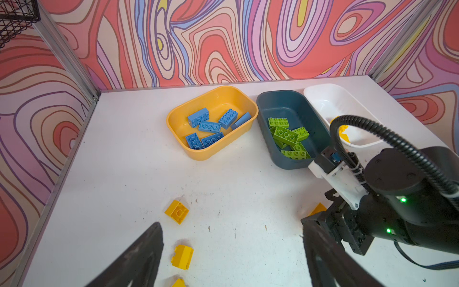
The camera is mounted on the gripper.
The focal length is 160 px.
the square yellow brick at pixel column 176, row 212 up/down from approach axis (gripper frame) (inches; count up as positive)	-7.4
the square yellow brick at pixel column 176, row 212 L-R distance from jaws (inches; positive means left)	4.4
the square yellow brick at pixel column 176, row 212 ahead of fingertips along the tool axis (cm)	17.8
